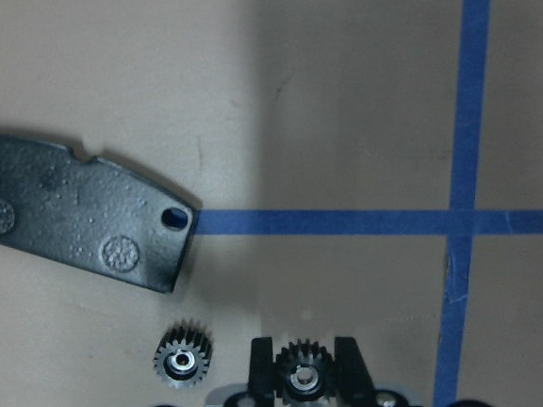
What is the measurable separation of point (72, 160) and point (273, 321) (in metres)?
0.098

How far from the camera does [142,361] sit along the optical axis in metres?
0.179

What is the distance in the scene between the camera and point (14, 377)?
0.585ft

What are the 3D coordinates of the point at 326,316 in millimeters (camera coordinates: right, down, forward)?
(22, 46, 178)

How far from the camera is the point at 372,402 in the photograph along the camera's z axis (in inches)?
4.37

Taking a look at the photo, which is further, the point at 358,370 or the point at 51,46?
the point at 51,46

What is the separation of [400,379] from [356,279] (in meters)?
0.049

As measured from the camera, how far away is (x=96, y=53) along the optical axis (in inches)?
6.15

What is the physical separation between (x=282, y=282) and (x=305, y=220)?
0.027 metres

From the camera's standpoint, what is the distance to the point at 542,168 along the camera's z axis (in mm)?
169

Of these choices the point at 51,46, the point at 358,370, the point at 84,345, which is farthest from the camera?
the point at 84,345

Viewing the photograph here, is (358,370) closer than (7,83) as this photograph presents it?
Yes

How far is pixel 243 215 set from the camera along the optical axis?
0.554 ft

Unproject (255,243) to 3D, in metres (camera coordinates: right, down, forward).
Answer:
(-0.006, 0.016, 0.171)

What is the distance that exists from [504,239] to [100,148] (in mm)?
161

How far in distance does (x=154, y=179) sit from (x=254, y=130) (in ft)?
0.138

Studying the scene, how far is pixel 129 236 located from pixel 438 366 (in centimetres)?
13.7

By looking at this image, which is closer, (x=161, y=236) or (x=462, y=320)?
(x=161, y=236)

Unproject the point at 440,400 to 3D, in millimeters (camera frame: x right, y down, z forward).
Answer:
(73, 85, 187)

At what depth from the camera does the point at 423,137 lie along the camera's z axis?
0.166m

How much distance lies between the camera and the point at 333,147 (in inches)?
6.51

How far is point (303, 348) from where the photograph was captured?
14.8cm

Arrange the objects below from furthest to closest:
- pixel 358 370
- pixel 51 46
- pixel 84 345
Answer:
pixel 84 345, pixel 51 46, pixel 358 370
